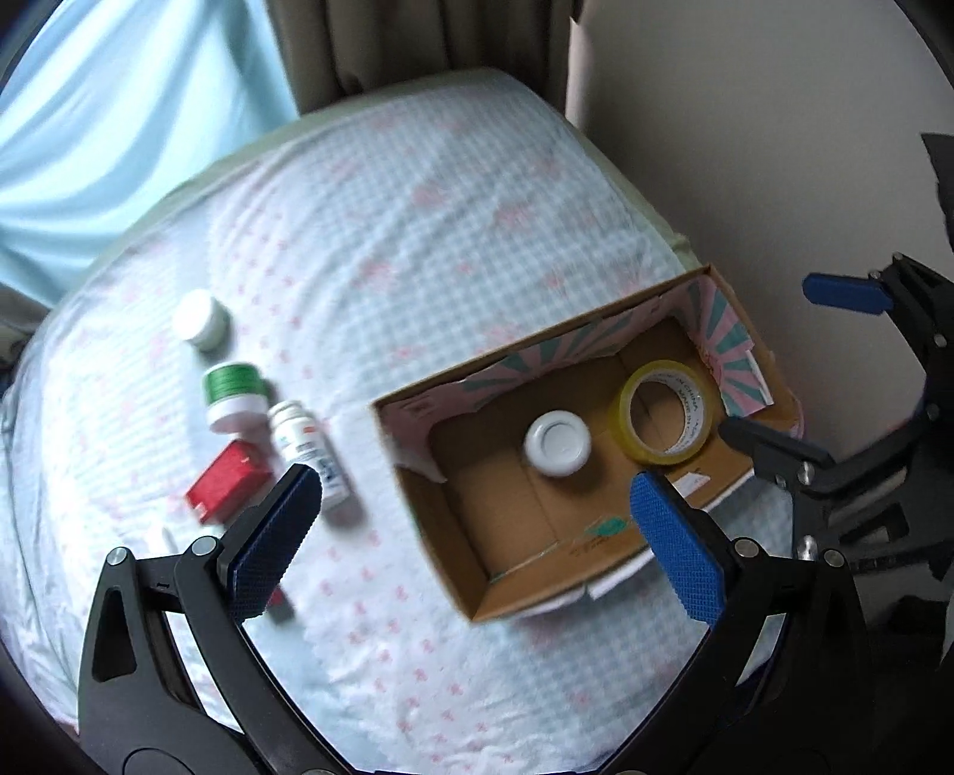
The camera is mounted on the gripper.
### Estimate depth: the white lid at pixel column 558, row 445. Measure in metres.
Around 0.288 metres.

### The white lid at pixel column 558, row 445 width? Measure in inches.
Around 2.2 inches, I'd say.

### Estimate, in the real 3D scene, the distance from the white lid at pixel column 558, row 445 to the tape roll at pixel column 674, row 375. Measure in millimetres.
Looks like 134 millimetres.

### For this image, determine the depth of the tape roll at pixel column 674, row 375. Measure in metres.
Depth: 0.311 metres.

